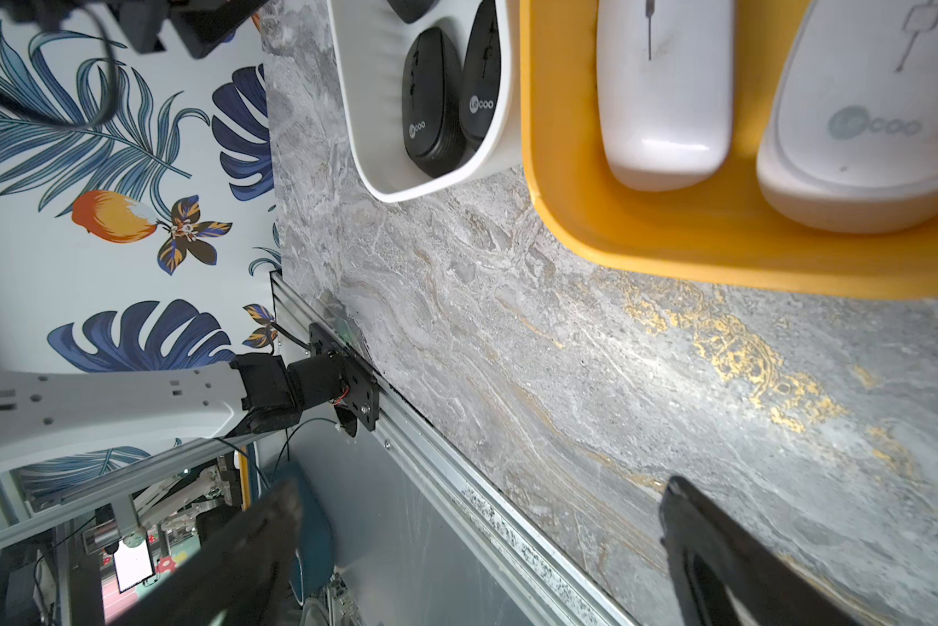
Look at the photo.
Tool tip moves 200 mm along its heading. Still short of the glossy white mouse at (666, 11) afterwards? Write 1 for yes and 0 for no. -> 0
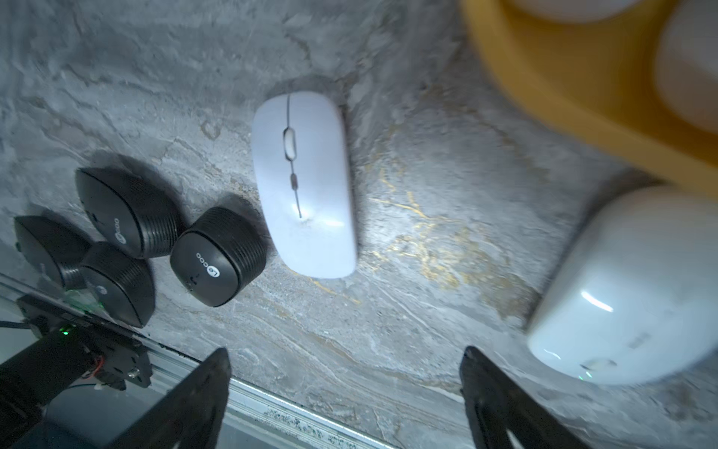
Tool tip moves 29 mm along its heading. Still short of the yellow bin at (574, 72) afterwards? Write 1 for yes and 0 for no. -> 1
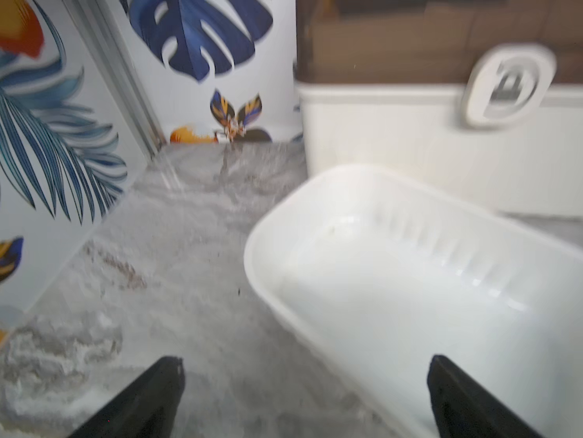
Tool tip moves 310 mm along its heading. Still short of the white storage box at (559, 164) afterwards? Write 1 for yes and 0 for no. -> 0
